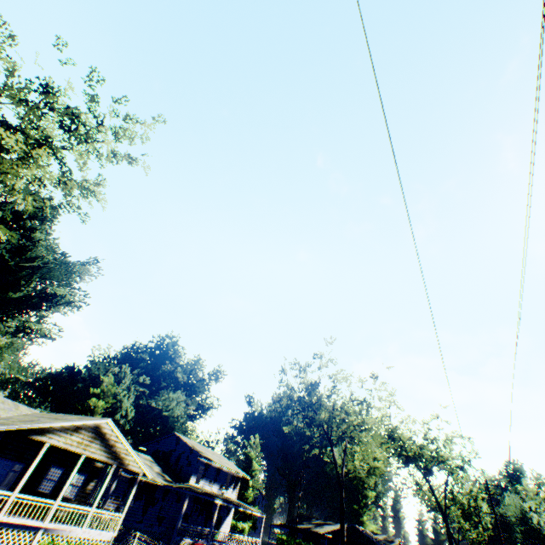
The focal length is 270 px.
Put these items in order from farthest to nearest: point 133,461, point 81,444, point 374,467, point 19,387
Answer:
1. point 19,387
2. point 374,467
3. point 133,461
4. point 81,444

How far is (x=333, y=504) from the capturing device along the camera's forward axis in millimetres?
71750

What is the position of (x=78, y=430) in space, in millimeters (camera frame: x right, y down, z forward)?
(-12764, 10407, 17953)

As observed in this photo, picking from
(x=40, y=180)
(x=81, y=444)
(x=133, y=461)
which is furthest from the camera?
(x=133, y=461)

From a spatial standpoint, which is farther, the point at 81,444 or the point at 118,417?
the point at 118,417

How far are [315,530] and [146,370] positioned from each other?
1832 inches

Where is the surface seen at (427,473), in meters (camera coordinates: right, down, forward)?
(28.38, 36.82, 50.03)

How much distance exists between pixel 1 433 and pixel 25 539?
7.70 metres

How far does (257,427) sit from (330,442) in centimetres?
5191

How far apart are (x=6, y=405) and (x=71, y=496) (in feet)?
30.0

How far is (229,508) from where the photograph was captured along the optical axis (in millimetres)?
37094

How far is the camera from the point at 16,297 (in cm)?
4200

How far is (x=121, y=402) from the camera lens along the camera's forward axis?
4531 cm

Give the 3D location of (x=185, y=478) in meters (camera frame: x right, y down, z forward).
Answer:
(-10.67, 25.14, 33.31)

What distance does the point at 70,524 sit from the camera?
58.4ft

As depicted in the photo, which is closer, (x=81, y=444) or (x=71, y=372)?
(x=81, y=444)

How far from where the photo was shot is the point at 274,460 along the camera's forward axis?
7619cm

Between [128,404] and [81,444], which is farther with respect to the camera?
[128,404]

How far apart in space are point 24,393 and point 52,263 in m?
52.6

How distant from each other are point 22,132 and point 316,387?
115 feet

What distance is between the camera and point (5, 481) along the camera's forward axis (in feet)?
81.7

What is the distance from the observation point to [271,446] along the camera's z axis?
7638 cm

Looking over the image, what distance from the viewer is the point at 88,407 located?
3878 centimetres
